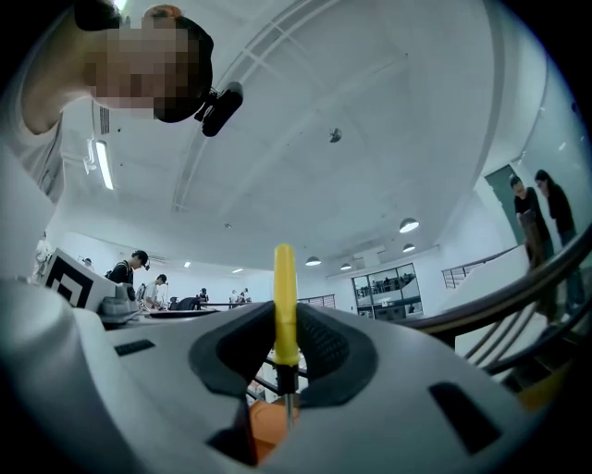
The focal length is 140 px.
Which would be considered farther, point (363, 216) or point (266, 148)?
point (363, 216)

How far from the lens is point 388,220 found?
166.13 inches

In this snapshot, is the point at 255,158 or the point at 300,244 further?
the point at 300,244

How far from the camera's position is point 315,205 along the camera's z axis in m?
3.659

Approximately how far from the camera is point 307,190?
10.534ft

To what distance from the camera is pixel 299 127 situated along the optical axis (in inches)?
75.56

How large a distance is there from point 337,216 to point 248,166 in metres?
2.807

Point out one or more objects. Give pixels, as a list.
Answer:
- orange box [267,428]

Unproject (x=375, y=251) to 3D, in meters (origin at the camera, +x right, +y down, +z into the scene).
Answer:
(3.731, 0.678, 5.666)

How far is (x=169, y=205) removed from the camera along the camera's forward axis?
3115 millimetres

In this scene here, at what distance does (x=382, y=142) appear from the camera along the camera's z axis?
81.26 inches

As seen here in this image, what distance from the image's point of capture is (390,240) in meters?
5.361

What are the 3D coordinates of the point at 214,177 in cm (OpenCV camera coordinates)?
(-163.2, -125.3, 265.3)

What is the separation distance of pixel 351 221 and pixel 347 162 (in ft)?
7.164

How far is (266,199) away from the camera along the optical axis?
11.219 ft

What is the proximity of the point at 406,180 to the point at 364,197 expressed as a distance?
3.847ft

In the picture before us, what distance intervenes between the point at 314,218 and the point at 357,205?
130.3cm

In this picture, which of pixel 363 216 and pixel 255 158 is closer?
pixel 255 158
